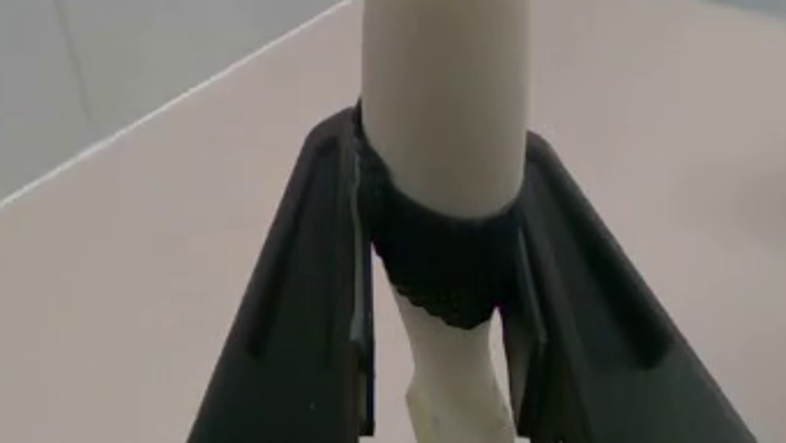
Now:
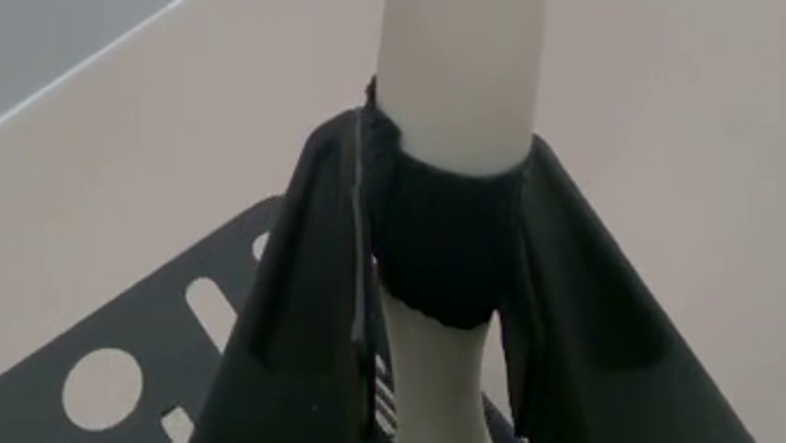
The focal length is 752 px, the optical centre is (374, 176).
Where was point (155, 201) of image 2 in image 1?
out of view
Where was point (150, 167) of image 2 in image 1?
out of view
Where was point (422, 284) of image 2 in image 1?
on the gripper
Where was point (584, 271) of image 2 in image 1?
on the gripper
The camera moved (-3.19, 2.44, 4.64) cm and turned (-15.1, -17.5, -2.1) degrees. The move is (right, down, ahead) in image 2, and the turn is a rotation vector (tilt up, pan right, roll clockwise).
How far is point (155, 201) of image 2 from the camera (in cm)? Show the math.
Match in image 1: out of view, so can't triangulate
Depth: about 50.6 cm
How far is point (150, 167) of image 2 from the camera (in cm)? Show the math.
Match in image 1: out of view, so can't triangulate
Depth: about 52.7 cm
